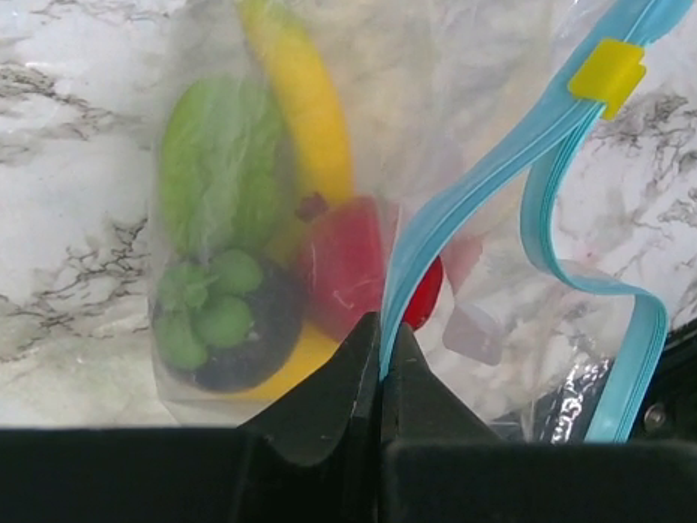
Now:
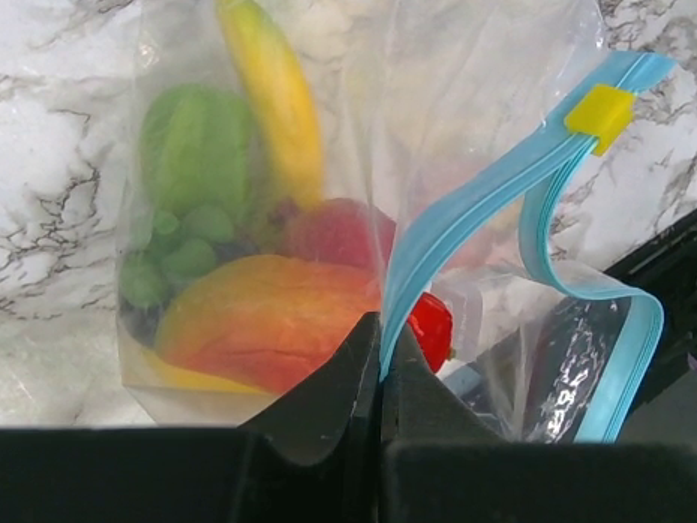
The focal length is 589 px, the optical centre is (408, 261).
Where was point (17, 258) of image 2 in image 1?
[84, 279]
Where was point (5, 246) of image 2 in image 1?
[76, 266]
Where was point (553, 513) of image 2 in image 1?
on the gripper
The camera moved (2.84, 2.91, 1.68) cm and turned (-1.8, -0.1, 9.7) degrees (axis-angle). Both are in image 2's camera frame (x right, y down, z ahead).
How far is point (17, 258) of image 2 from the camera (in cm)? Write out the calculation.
In image 1: (84, 279)
Lens distortion: small
Corrected for the turn = (84, 279) rotated by (1.8, 0.1, -9.7) degrees = (92, 315)
Parallax in x = 92 − 17 = 75 px
Pixels from centre = 92 − 408 = -316 px
Depth = (focal length × move right − pixels from centre × move ahead) / parallax = (589 × 2.84 − (-316) × 1.68) / 75 = (1672.76 − (-530.88)) / 75 = 2203.64 / 75 = 29.4 cm
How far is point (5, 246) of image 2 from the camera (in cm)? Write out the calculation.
In image 1: (76, 266)
Lens distortion: small
Corrected for the turn = (76, 266) rotated by (1.8, 0.1, -9.7) degrees = (82, 303)
Parallax in x = 82 − 5 = 77 px
Pixels from centre = 82 − 408 = -326 px
Depth = (focal length × move right − pixels from centre × move ahead) / parallax = (589 × 2.84 − (-326) × 1.68) / 77 = (1672.76 − (-547.68)) / 77 = 2220.44 / 77 = 28.8 cm
